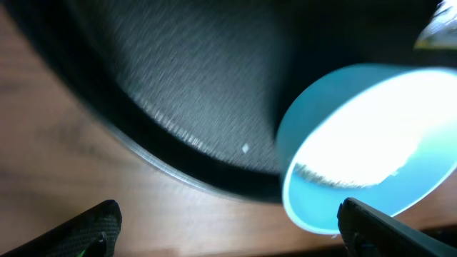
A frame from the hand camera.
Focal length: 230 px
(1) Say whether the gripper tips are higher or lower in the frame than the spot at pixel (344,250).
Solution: higher
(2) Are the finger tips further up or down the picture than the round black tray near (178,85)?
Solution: down
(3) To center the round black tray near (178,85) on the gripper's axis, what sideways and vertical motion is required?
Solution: left by 29 millimetres / up by 35 millimetres
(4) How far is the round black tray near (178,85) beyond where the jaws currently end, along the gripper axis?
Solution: about 62 millimetres
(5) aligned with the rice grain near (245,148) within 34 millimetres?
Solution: yes
